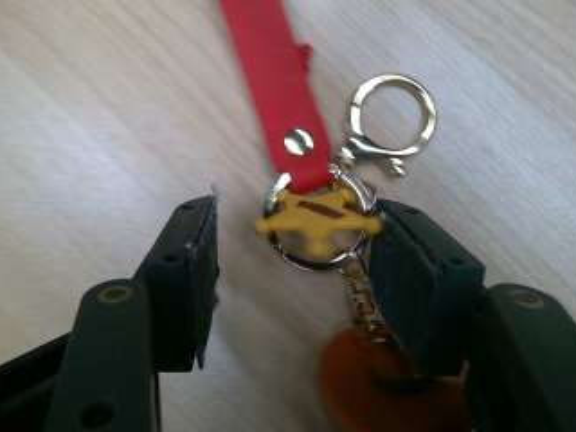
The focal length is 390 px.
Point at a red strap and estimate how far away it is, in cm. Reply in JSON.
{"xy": [272, 58], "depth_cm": 10.9}
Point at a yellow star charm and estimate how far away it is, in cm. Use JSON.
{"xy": [314, 216], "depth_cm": 9.1}
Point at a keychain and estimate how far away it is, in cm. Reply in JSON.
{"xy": [382, 398], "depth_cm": 8.9}
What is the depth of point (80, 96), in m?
0.118
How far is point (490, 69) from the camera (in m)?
0.107
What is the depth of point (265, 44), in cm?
10.9
